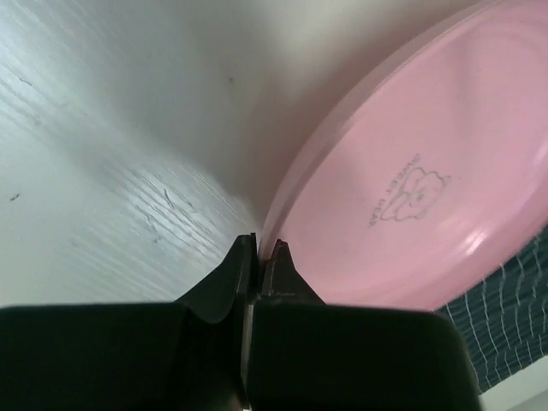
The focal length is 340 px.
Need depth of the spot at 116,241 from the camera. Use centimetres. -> 14.7 cm
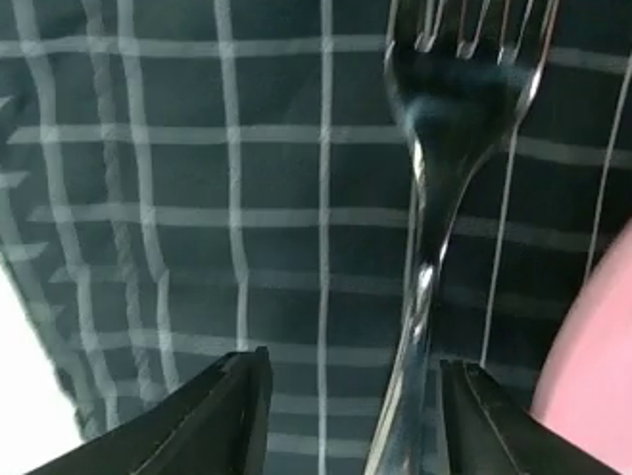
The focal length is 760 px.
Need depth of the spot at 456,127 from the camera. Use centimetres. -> 13.2 cm
